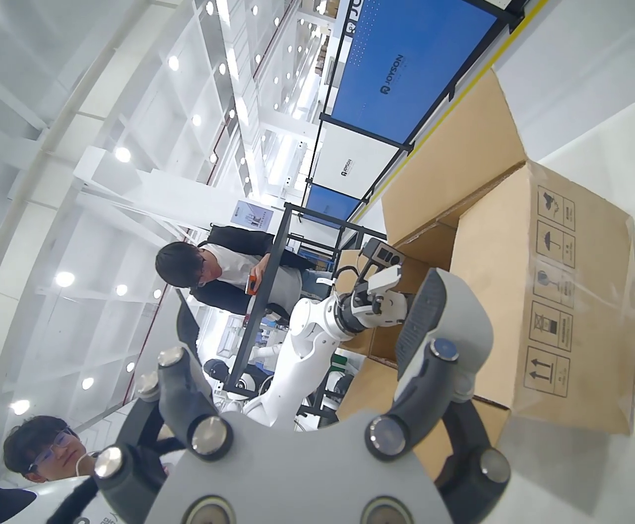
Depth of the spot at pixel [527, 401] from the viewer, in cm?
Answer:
18.0 cm or so.
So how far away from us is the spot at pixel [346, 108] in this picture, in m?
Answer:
Approximately 2.425 m.
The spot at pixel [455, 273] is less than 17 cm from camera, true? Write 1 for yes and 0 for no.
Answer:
0
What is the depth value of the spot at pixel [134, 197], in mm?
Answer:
Estimated at 3461 mm.
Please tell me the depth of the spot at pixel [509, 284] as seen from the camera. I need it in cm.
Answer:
Roughly 21.5 cm from the viewpoint.
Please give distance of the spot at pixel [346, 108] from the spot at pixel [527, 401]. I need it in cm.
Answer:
approx 286.6 cm
